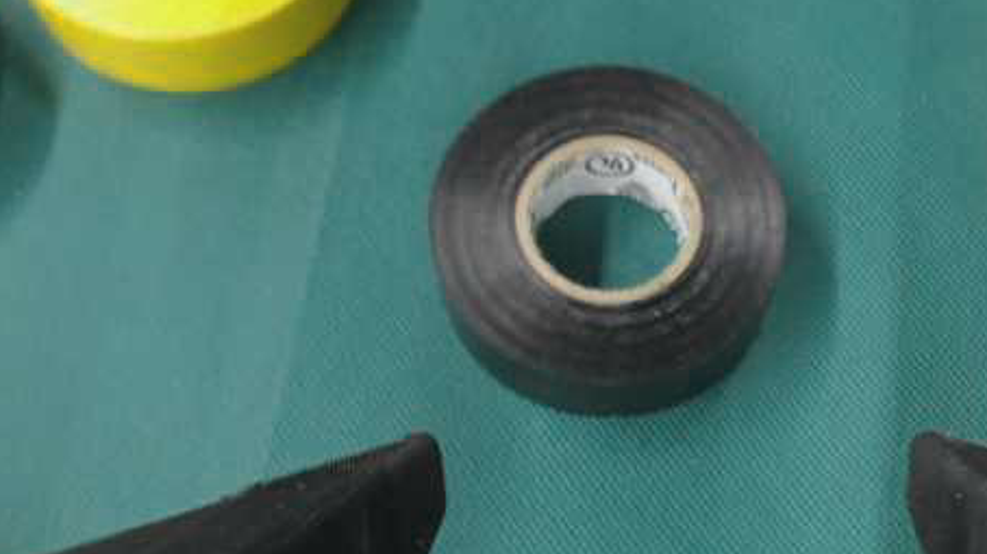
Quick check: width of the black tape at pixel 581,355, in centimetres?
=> 6.8 centimetres.
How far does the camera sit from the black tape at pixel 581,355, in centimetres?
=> 26.7 centimetres.
